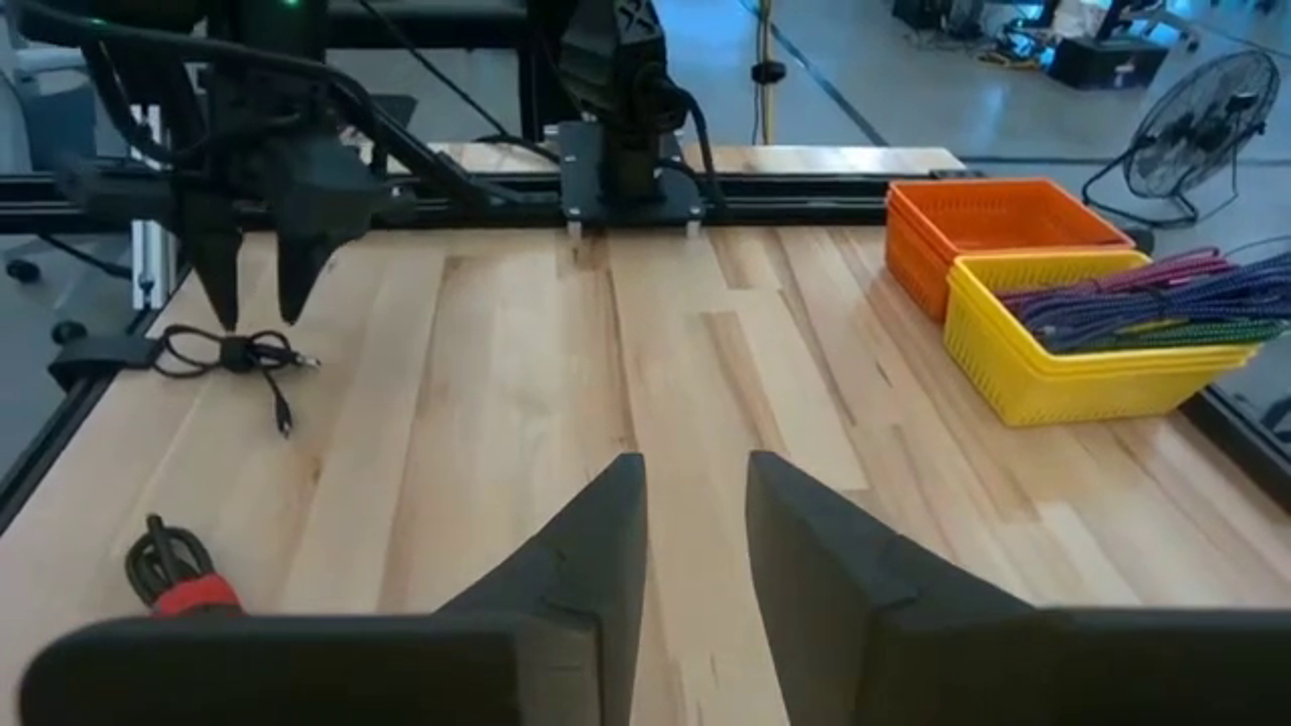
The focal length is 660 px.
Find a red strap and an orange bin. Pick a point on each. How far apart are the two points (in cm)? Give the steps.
Red strap: pixel (198, 593), depth ≈ 29.0 cm
Orange bin: pixel (957, 218), depth ≈ 56.5 cm
Offset in the image plane ≈ 52.6 cm
Depth offset = 56.5 - 29.0 = 27.5 cm
Distance = √(offset in the image plane² + depth offset²) = √(52.6² + 27.5²) = 59.4 cm
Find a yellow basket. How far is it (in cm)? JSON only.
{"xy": [1041, 386], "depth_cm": 39.4}
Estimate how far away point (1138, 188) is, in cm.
260.1
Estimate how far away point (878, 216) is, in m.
0.629
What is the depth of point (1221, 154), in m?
2.478
